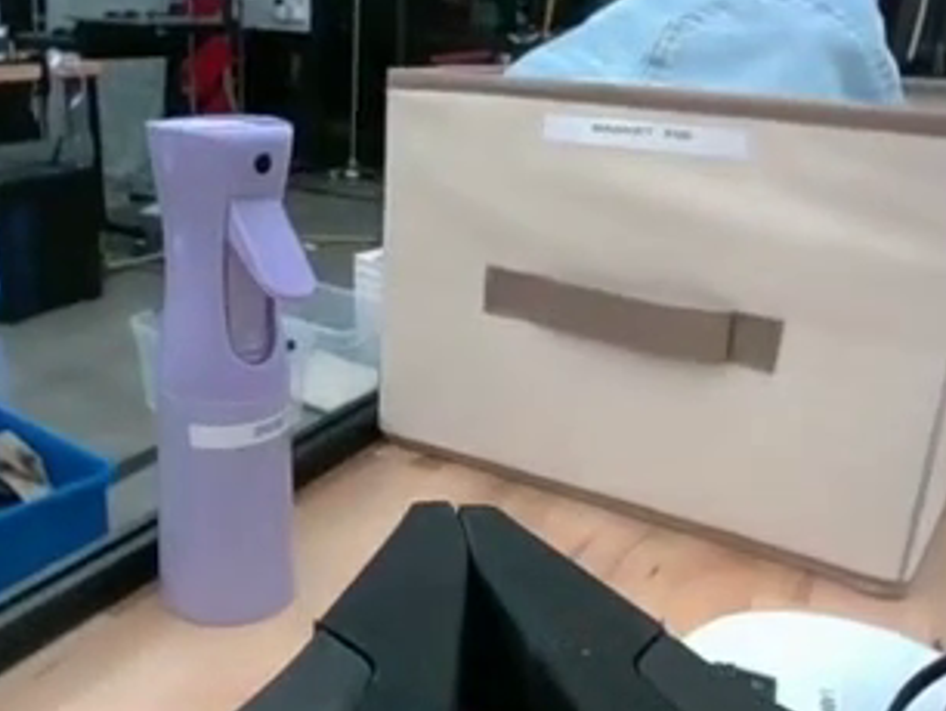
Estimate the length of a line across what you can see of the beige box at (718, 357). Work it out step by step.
Actual span ≈ 21.0 cm
Opposite edges: (713, 531), (726, 95)
Span in the image = √((726 − 713)² + (531 − 95)²) = 436 px
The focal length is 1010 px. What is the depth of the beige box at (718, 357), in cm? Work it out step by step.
Depth = focal length × actual span / span in the image = 1010 × 21.0 / 436 = 48.6 cm
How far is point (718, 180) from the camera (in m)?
0.447
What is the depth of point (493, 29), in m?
5.030
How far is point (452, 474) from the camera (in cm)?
56.7
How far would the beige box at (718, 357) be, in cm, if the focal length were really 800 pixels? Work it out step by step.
Depth = focal length × actual span / span in the image = 800 × 21.0 / 436 = 38.5 cm
